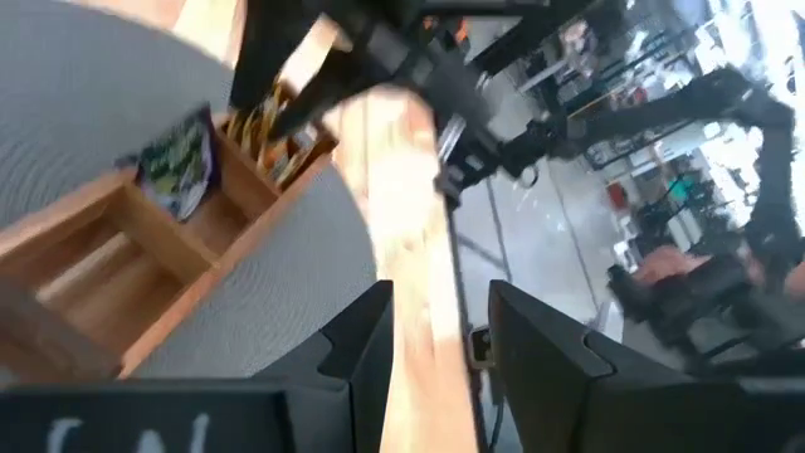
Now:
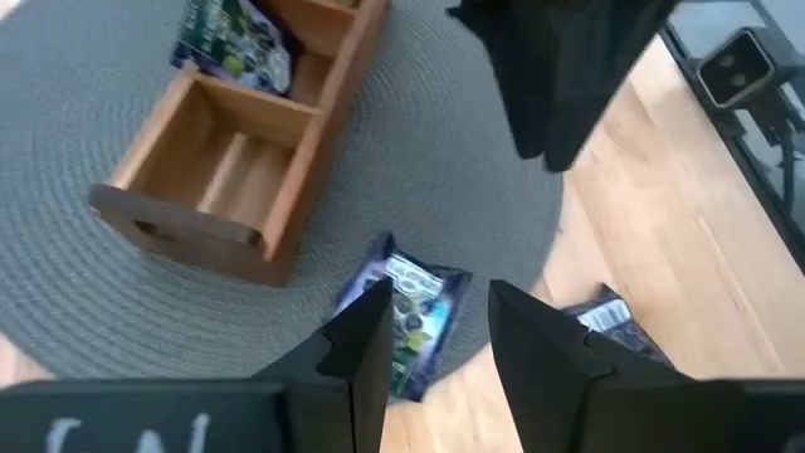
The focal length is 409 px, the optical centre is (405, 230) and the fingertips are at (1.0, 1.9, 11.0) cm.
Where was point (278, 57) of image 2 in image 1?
[198, 189]
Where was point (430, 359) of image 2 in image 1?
out of view
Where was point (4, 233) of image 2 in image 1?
out of view
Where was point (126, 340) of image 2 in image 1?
out of view
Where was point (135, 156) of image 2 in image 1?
[23, 233]
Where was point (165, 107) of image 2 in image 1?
[80, 200]
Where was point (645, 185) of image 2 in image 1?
[419, 409]
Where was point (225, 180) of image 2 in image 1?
[83, 276]
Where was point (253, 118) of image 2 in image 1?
[145, 230]
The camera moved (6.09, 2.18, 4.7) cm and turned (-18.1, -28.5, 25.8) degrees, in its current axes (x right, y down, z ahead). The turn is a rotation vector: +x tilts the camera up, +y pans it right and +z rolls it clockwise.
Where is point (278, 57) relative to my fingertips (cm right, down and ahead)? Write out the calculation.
In image 1: (198, 189)
Lens distortion: small
Without the rotation = (198, 189) rotated by (18.1, 28.5, -25.8) degrees = (382, 112)
Shift in x = 382 - 278 = 104 px
Pixels from centre = 382 - 405 = -23 px
Depth = (focal length * move right - pixels from centre * move ahead) / shift = (409 * 6.09 - (-23) * 4.7) / 104 = (2490.81 - (-108.1)) / 104 = 2598.91 / 104 = 25.0 cm
Right of the camera: about -7.9 cm
Down from the camera: about -10.7 cm
From the fingertips = (right, down, depth) - fingertips = (-7.9, -10.7, 25.0) - (1.0, 1.9, 11.0) = (-8.9, -12.6, 14.0) cm
Between the fingers? no
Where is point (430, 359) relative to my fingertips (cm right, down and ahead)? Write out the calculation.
In image 1: out of view, so can't triangulate
Depth: about 21.3 cm
Right of the camera = (x - centre x) * depth / focal length = (430 - 405) * 21.3 / 409 = 1.3 cm
Down from the camera = (y - centre y) * depth / focal length = (359 - 230) * 21.3 / 409 = 6.7 cm
From the fingertips = (right, down, depth) - fingertips = (1.3, 6.7, 21.3) - (1.0, 1.9, 11.0) = (0.3, 4.8, 10.3) cm
Between the fingers? no
